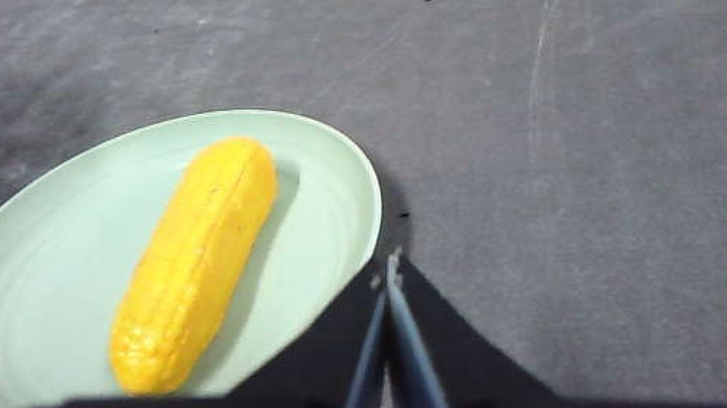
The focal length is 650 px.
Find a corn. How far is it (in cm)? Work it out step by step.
Pixel: (172, 307)
Opposite edges: (147, 247), (235, 285)
Size in pixels = √((235 - 147)² + (285 - 247)²) = 96 px
Real size ≈ 3.9 cm
Distance = focal length · real size / size in pixels = 650 · 3.9 / 96 = 26.4 cm
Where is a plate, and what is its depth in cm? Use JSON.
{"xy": [22, 303], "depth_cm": 30.2}
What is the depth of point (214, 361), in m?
0.260
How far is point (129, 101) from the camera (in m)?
0.452
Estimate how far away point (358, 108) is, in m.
0.399
